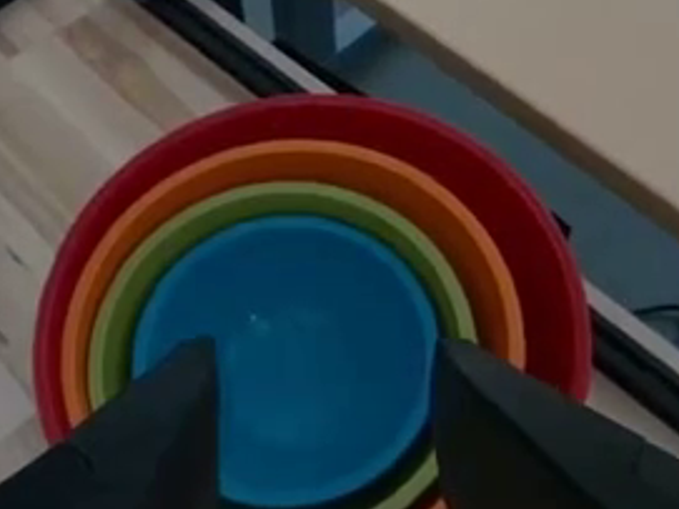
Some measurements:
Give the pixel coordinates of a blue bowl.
(281, 344)
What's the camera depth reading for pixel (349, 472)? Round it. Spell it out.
Thirty-nine centimetres.
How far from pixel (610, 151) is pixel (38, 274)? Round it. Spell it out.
Thirty-seven centimetres.
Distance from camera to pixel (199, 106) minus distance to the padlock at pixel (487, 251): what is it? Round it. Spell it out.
Not in this picture.
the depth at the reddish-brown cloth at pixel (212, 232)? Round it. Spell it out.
Reddish-brown cloth not found.
